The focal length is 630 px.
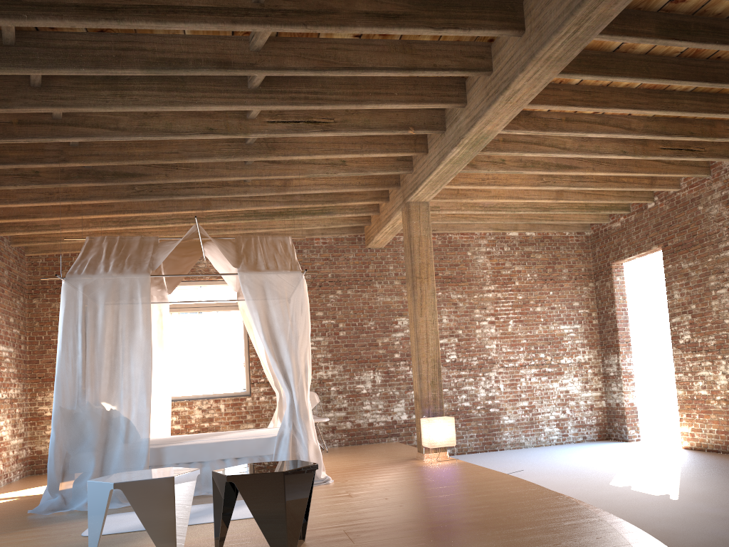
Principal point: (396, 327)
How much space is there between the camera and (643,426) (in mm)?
17007

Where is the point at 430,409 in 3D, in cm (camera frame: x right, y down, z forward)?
(42, 98, 747)

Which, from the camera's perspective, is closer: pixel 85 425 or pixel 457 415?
pixel 85 425

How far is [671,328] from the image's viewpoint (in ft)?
30.4

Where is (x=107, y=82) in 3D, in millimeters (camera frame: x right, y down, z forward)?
(-2252, -1908, 4894)

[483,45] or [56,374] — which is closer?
[483,45]

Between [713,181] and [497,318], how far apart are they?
151 inches

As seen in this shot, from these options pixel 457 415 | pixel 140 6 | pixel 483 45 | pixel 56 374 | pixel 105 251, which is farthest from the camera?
pixel 457 415

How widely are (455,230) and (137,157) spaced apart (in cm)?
573

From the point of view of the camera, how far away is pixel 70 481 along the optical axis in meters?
5.55

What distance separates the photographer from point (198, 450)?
596 cm

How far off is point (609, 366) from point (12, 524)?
8932 mm

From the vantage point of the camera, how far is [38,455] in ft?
28.6

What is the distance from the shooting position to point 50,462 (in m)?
5.51

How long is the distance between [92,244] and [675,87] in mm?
6104

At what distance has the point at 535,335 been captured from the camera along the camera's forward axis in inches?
425

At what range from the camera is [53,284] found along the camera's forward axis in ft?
29.5

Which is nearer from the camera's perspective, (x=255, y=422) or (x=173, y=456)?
(x=173, y=456)

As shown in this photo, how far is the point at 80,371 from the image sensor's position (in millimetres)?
5670

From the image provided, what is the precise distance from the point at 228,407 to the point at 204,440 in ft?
10.8

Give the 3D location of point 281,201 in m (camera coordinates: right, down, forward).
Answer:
(-1.48, -1.62, 8.10)

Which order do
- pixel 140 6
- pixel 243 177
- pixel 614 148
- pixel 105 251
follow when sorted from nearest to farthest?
pixel 140 6 < pixel 105 251 < pixel 243 177 < pixel 614 148

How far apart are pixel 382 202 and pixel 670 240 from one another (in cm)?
429
